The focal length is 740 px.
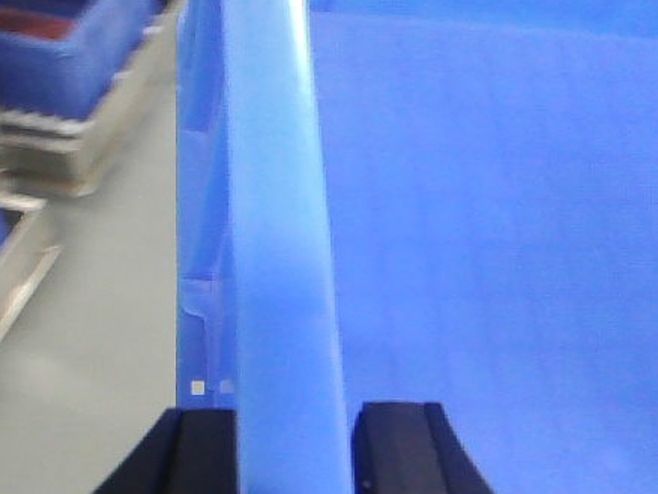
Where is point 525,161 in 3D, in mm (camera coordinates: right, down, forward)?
(87, -38, 335)

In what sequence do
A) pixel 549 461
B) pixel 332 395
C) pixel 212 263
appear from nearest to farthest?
pixel 332 395, pixel 212 263, pixel 549 461

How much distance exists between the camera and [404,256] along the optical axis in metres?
0.309

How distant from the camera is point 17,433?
111.0 cm

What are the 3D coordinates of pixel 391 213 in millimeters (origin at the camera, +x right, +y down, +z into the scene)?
(26, -14, 318)

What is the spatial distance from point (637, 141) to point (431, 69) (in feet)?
0.333

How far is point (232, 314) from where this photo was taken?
0.106 meters

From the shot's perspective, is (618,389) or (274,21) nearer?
(274,21)

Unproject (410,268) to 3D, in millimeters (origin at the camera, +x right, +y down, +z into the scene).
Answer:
(33, 8, 304)

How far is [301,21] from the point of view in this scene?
11.2 cm

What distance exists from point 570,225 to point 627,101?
77mm

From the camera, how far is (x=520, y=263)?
313 mm

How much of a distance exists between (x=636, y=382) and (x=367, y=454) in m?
0.238

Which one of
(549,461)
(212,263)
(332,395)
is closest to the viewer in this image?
(332,395)

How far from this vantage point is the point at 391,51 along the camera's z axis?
0.345 meters

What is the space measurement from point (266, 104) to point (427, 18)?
276 millimetres

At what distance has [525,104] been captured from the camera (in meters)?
0.355

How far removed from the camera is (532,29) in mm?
359

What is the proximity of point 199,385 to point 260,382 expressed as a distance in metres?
0.087

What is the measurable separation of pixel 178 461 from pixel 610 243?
274mm

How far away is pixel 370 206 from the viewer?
0.316 metres

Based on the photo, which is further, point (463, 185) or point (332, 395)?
point (463, 185)

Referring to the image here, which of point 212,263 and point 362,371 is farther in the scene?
point 362,371
